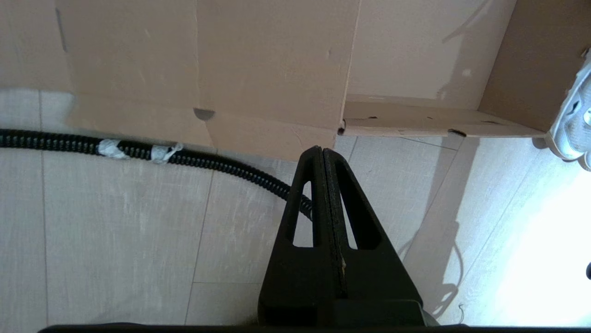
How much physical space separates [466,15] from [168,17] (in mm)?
406

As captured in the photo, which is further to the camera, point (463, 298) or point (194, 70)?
point (463, 298)

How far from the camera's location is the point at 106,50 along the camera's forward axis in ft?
1.14

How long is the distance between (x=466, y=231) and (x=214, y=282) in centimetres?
52.8

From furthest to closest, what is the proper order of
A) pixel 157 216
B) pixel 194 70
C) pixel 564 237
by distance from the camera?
pixel 564 237, pixel 157 216, pixel 194 70

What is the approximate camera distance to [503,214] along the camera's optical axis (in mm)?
649

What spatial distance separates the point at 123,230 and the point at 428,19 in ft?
1.80

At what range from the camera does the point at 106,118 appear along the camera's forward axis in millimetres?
382

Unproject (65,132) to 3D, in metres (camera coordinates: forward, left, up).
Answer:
(0.390, 0.303, 0.052)

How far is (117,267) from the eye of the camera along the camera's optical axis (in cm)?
48.3

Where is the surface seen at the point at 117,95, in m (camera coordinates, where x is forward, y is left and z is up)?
(0.368, 0.220, 0.094)

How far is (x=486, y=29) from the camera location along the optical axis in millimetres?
445

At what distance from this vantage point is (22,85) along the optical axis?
358 millimetres

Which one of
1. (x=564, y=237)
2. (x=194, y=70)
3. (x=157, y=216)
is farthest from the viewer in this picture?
(x=564, y=237)

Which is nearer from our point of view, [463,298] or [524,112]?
[524,112]

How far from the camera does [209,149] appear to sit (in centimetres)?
43.6

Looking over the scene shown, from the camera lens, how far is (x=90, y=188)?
42.4cm

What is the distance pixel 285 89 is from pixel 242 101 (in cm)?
5.3

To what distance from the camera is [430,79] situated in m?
0.46

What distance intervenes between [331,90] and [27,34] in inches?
13.85

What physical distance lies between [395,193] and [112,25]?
49.3cm

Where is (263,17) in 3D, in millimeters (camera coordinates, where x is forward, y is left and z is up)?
(300, 32, 154)

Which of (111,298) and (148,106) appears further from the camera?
(111,298)
